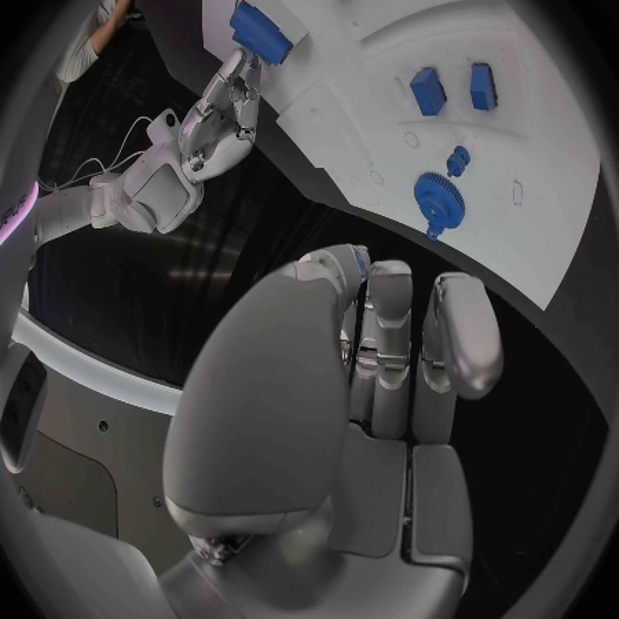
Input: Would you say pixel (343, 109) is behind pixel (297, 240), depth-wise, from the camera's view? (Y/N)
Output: N
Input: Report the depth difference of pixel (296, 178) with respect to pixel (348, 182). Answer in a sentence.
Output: The distance from the camera to pixel (296, 178) exceeds that to pixel (348, 182) by 18.8cm.
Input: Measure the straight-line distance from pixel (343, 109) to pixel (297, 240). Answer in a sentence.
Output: In the real scene, pixel (343, 109) and pixel (297, 240) are separated by 73.8cm, point to point.
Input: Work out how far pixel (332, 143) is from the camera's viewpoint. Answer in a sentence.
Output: The camera is separated from pixel (332, 143) by 21.0cm.
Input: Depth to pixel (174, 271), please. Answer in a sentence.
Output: Pixel (174, 271) lies at roughly 79.5cm from the camera.
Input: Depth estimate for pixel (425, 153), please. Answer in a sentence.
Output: Relative to the camera, pixel (425, 153) sits at a depth of 13.2cm.
